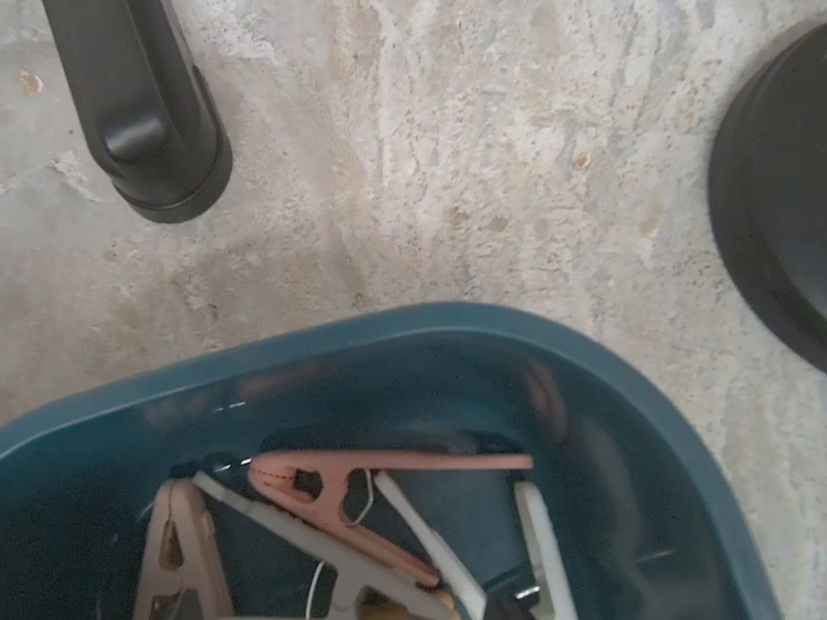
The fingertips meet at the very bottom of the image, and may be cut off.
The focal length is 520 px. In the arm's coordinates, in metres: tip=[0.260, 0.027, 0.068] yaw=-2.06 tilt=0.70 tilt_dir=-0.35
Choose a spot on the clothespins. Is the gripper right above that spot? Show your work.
Clothespins: at (344, 554)
Going straight down, the gripper lands at: (360, 571)
Gap right in the picture ≈ -0.004 m
Gap up in the picture ≈ 0.003 m
Picture right, in the arm's axes = (cos(yaw), sin(yaw)) = (cos(-2.06), sin(-2.06)) = (-0.470, -0.883)
Picture up, in the arm's axes = (-sin(yaw), cos(yaw)) = (0.883, -0.470)
Move = gap right · picture right + gap up · picture up = -0.004 · (-0.470, -0.883) + 0.003 · (0.883, -0.470) = (0.005, 0.002) m
Goal = tip + move = (0.260, 0.027) + (0.005, 0.002) = (0.265, 0.029) m
Distance to move = √(0.005² + 0.002²) = 0.005 m
Lined up (within 0.02 m)? 0.005 < 0.02, so yes
